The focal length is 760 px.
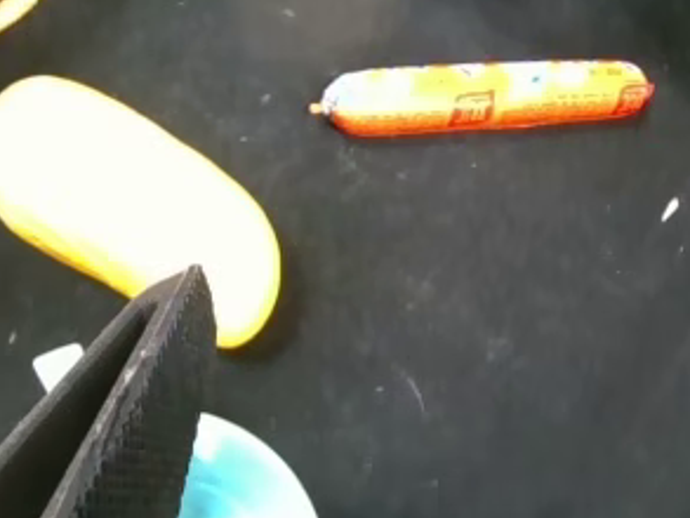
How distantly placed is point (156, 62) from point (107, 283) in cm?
10.3

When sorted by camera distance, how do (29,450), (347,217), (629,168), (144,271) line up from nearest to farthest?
(29,450), (144,271), (347,217), (629,168)

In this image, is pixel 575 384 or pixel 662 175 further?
pixel 662 175

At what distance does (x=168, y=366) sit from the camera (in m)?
0.101

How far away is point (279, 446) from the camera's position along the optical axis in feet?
0.912

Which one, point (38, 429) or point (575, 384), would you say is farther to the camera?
point (575, 384)

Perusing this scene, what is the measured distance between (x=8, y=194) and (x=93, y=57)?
8.8 cm

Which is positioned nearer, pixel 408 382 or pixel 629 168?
pixel 408 382

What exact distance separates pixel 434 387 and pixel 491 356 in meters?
0.029

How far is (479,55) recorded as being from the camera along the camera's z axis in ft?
1.243

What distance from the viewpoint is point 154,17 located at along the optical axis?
0.347 meters

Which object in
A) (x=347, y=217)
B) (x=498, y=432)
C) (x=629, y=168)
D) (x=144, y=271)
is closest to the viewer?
(x=144, y=271)

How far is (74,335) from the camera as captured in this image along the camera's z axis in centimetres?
28.2

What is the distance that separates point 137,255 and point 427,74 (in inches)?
6.01

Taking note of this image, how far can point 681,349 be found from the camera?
330mm

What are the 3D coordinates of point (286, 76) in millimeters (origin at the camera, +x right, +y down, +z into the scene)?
(-25, -80, 348)

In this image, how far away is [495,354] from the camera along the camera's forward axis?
311 mm

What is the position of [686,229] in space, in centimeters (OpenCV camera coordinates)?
(16.8, -1.5, 36.0)

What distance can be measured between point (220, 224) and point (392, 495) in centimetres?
11.6

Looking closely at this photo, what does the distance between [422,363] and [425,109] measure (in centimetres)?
11.2

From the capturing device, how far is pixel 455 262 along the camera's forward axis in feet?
1.070

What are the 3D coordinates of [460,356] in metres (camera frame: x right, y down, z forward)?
(0.048, 0.040, 0.307)

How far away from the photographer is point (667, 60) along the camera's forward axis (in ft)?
1.328
